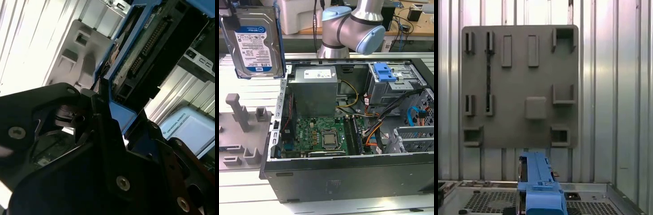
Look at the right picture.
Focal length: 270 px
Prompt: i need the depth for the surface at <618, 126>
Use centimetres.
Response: 48.8 cm

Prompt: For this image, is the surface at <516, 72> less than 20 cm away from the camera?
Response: No

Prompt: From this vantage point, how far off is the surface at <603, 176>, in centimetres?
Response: 48.4 cm

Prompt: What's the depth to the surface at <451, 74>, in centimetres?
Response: 48.1 cm

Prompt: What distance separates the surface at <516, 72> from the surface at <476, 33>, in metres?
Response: 0.101 m

